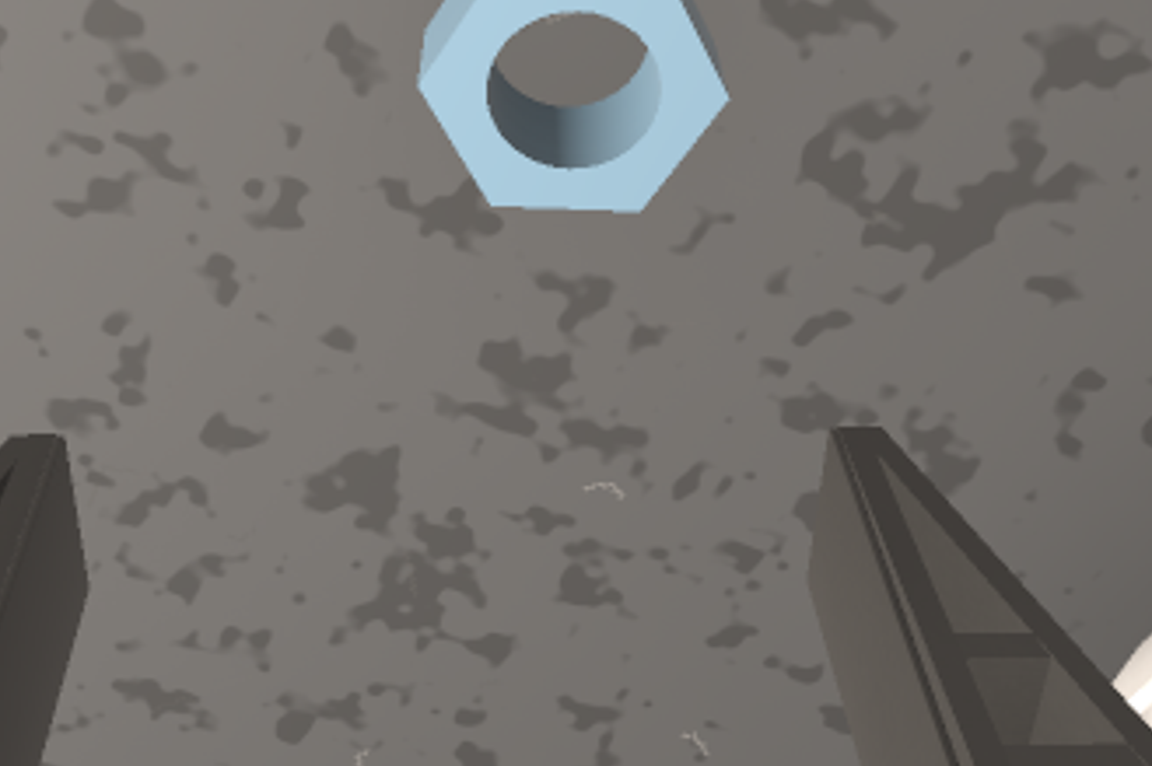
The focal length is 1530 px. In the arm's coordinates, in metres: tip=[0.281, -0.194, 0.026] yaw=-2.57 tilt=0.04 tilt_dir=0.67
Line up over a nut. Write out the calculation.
Nut: at (576, 138)
Where the gripper would land: (472, 123)
Error right in the picture ~ 0.013 m
Error up in the picture ~ 0.004 m
Picture right, in the arm's axes = (cos(yaw), sin(yaw)) = (cos(-2.57), sin(-2.57)) = (-0.841, -0.541)
Picture up, in the arm's axes = (-sin(yaw), cos(yaw)) = (0.541, -0.841)
Move = error right * picture right + error up * picture up = 0.013 * (-0.841, -0.541) + 0.004 * (0.541, -0.841) = (-0.009, -0.010) m
Target = tip + move = (0.281, -0.194) + (-0.009, -0.010) = (0.272, -0.204) m
Length of the move = sqrt((-0.009)**2 + (-0.010)**2) = 0.013 m
Lined up already (within 0.02 m)? 0.013 < 0.02, so yes
